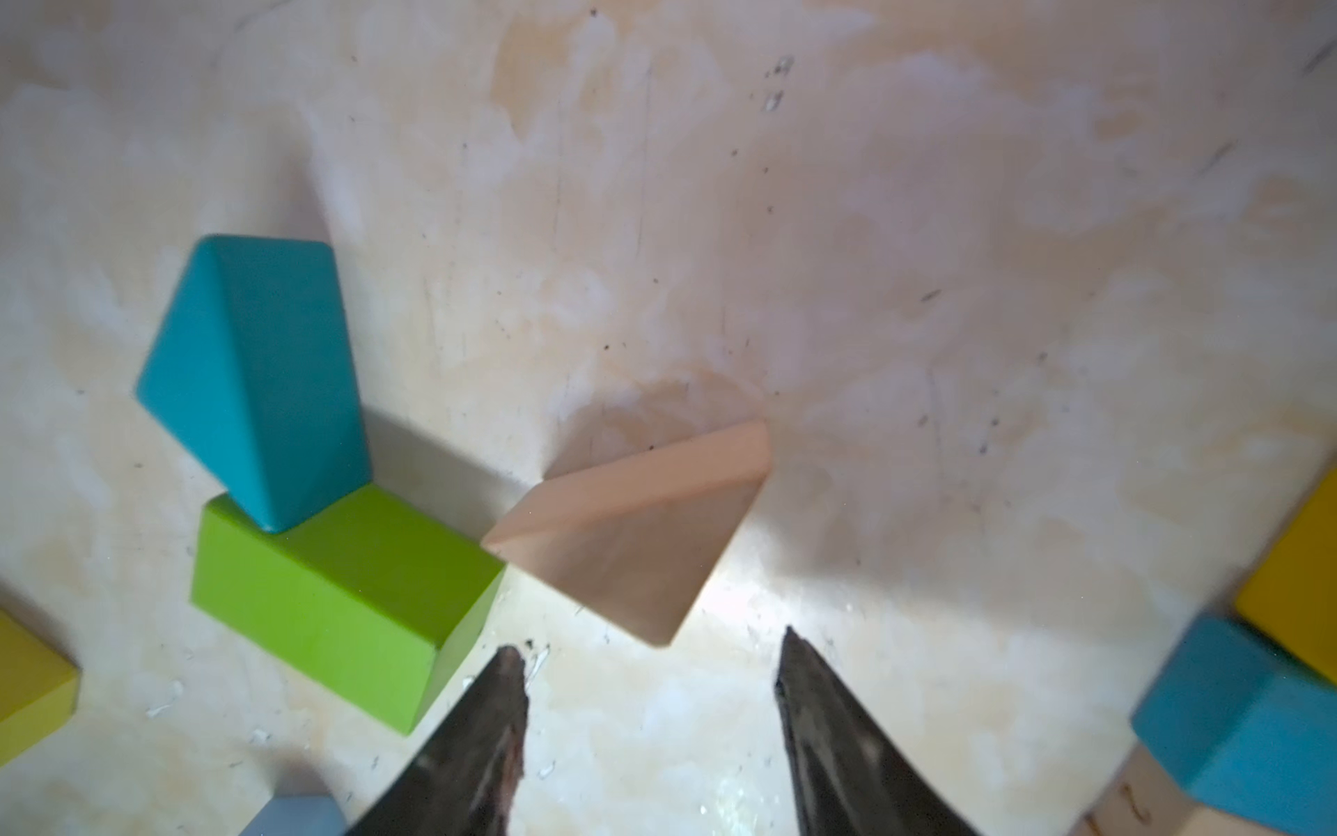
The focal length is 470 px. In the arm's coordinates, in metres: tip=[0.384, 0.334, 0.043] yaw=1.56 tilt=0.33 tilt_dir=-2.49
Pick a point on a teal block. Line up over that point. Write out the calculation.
Teal block: at (248, 384)
Where the gripper would land: (675, 595)
Error right in the image ~ -0.086 m
Error up in the image ~ 0.052 m
Image right, in the arm's axes = (cos(yaw), sin(yaw)) = (cos(1.56), sin(1.56)) = (0.011, 1.000)
Image up, in the arm's axes = (-sin(yaw), cos(yaw)) = (-1.000, 0.011)
Move = error right * image right + error up * image up = -0.086 * (0.011, 1.000) + 0.052 * (-1.000, 0.011) = (-0.053, -0.085) m
New position = tip + move = (0.384, 0.334) + (-0.053, -0.085) = (0.331, 0.249) m
Length of the move = sqrt((-0.053)**2 + (-0.085)**2) = 0.100 m
Lined up before the move (within 0.02 m)? 0.100 >= 0.02, so no
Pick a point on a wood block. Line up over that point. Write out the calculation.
Wood block: at (364, 593)
Where the gripper would land: (675, 595)
Error right in the image ~ -0.065 m
Error up in the image ~ 0.009 m
Image right, in the arm's axes = (cos(yaw), sin(yaw)) = (cos(1.56), sin(1.56)) = (0.011, 1.000)
Image up, in the arm's axes = (-sin(yaw), cos(yaw)) = (-1.000, 0.011)
Move = error right * image right + error up * image up = -0.065 * (0.011, 1.000) + 0.009 * (-1.000, 0.011) = (-0.010, -0.065) m
New position = tip + move = (0.384, 0.334) + (-0.010, -0.065) = (0.374, 0.269) m
Length of the move = sqrt((-0.010)**2 + (-0.065)**2) = 0.066 m
Lined up before the move (within 0.02 m)? 0.066 >= 0.02, so no
